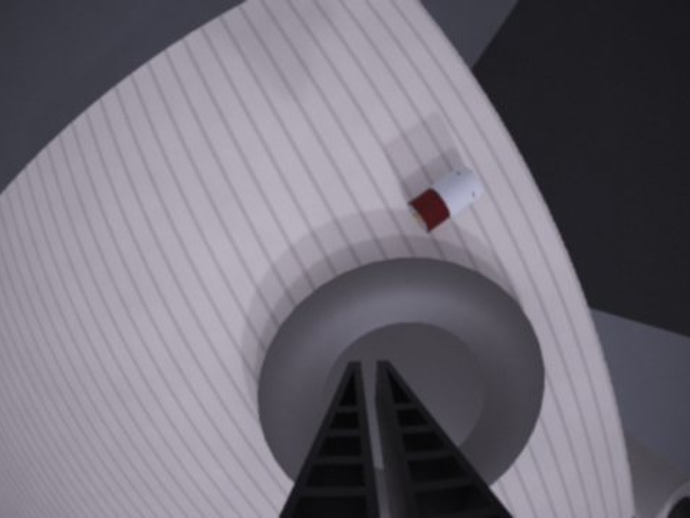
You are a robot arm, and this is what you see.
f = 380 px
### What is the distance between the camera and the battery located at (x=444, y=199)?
Its depth is about 248 mm.

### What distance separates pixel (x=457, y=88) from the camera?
It's roughly 269 mm from the lens.

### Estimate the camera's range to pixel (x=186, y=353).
It's 282 mm away.

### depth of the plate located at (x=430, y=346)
Looks like 274 mm.

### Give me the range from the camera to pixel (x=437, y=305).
The camera is 267 mm from pixel (x=437, y=305).

